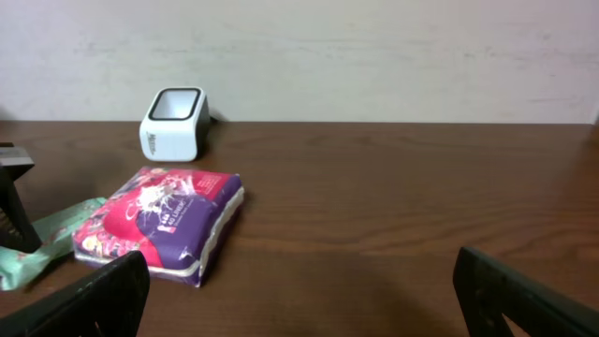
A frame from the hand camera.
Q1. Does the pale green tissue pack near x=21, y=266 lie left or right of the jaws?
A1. Left, I think.

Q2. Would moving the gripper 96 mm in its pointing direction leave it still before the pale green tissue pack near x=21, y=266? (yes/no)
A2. yes

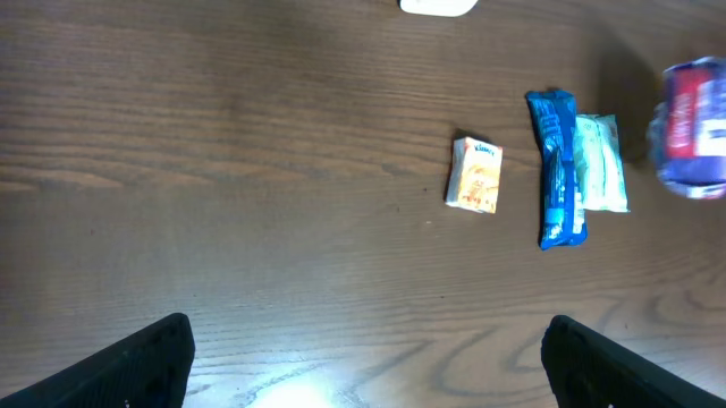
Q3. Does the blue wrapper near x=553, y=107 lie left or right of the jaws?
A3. Right, I think.

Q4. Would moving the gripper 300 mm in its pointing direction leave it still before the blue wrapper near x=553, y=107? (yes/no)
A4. yes

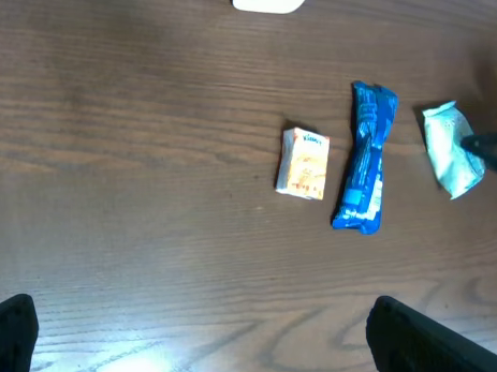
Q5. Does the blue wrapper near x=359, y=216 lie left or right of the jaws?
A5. Right, I think.

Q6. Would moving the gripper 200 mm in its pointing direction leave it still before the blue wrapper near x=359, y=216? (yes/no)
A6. yes

